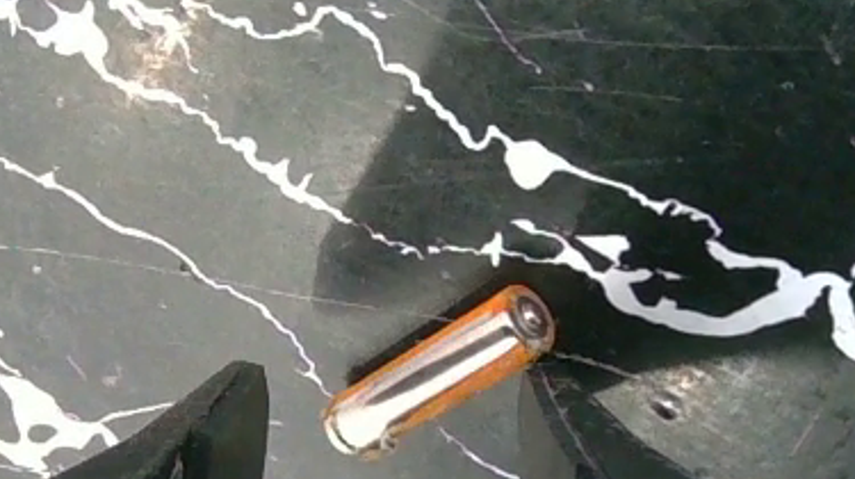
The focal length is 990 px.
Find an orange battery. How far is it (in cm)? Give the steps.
Location: (495, 341)
Opposite edges: (419, 342), (458, 404)
Size in the image = sqrt((458 - 419)**2 + (404 - 342)**2) = 73 px
Physical size ~ 1.1 cm
Depth = focal length * physical size / size in the image = 990 * 1.1 / 73 = 14.9 cm
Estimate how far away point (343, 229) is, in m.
0.148
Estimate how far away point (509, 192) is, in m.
0.136
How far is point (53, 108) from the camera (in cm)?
15.3
